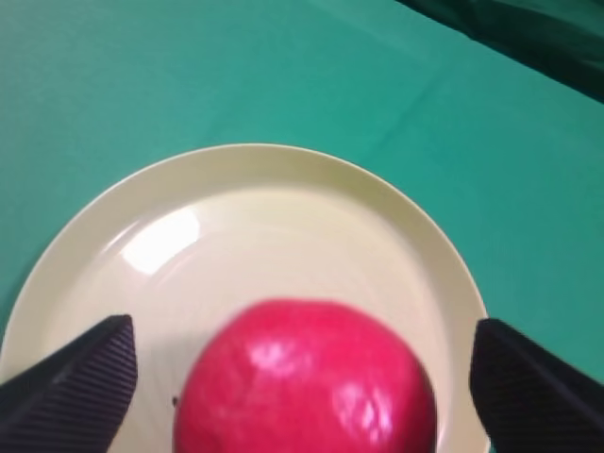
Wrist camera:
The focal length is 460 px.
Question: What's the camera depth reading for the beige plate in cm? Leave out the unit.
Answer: 21.8

